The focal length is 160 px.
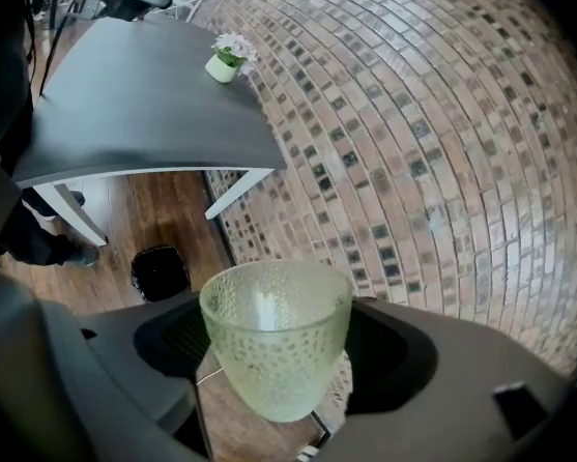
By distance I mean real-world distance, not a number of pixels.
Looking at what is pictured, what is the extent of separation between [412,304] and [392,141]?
0.557 m

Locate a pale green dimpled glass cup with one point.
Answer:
(277, 336)

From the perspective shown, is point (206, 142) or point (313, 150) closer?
point (206, 142)

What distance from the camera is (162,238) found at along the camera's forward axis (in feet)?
2.693

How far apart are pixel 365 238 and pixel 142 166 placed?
67.1 centimetres

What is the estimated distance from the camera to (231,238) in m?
1.025

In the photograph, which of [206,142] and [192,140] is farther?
[206,142]

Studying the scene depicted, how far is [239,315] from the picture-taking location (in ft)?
0.318

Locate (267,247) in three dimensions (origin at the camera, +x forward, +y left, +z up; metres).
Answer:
(0.827, 0.110, -0.086)

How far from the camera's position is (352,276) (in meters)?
0.586

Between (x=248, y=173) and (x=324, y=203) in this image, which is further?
(x=248, y=173)

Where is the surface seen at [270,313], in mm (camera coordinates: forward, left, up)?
(106, 12, -59)

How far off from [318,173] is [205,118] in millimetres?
429

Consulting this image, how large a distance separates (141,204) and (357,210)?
1204mm

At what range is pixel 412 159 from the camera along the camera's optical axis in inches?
14.42

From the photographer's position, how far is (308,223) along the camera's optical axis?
0.643 m

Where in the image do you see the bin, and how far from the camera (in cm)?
(160, 272), 64.9 cm

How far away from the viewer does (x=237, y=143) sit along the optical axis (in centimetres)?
44.3

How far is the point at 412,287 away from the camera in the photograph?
458mm
